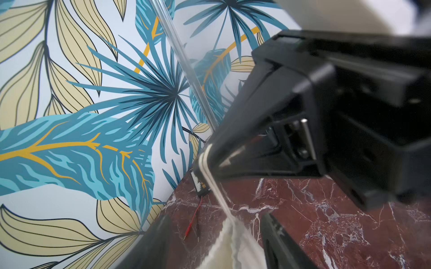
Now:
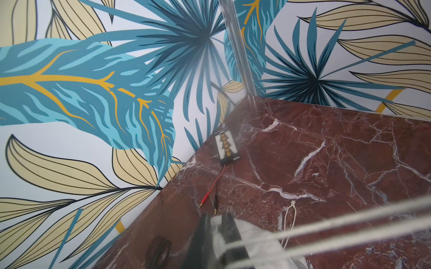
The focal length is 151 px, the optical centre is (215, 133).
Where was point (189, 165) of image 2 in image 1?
[170, 203]
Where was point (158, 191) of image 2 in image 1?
[141, 236]
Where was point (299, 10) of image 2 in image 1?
[239, 76]
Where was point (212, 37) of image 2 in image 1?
[180, 94]
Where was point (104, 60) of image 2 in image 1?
[91, 125]
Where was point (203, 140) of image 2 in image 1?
[180, 178]
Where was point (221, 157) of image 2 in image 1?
[198, 190]
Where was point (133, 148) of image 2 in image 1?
[116, 197]
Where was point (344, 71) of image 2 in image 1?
hidden
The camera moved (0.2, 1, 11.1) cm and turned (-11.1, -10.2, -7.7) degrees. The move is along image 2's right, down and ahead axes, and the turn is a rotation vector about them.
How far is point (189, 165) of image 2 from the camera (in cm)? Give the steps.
Same point in image 1: (170, 203)
Lens distortion: small, but non-square pixels can throw off triangulation
Depth ≈ 53.8 cm
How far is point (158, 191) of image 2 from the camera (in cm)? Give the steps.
Same point in image 1: (141, 236)
Lens distortion: small, but non-square pixels can throw off triangulation
Depth ≈ 52.2 cm
